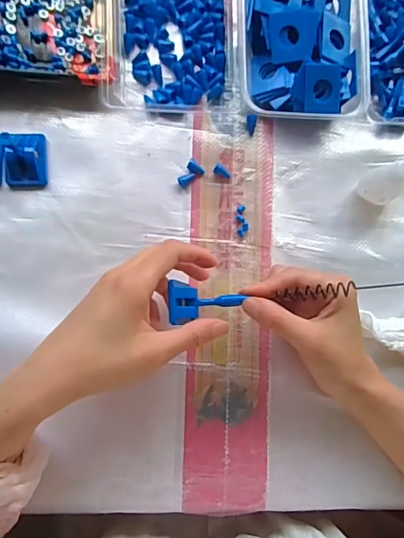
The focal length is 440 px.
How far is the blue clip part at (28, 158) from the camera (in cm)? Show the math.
Edges: (25, 134), (25, 190)
True size ≈ 4.7 cm
Size in the image = 190 - 134 = 56 px
Distance from the camera = focal length · true size / size in the image = 440 · 4.7 / 56 = 36.9 cm
